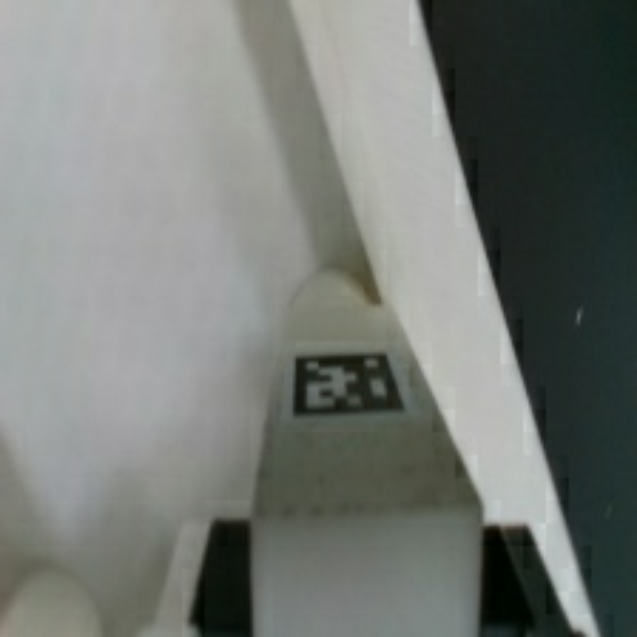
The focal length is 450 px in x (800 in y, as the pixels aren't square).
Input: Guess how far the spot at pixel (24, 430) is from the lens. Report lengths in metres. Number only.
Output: 0.149
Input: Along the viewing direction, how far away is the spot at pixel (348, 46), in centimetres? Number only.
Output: 10.9
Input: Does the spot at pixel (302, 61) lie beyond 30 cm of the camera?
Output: no
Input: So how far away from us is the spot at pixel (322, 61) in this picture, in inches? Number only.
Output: 4.3
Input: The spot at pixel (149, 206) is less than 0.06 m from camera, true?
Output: no
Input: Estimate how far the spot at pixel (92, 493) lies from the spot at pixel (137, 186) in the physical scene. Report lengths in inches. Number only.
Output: 2.4
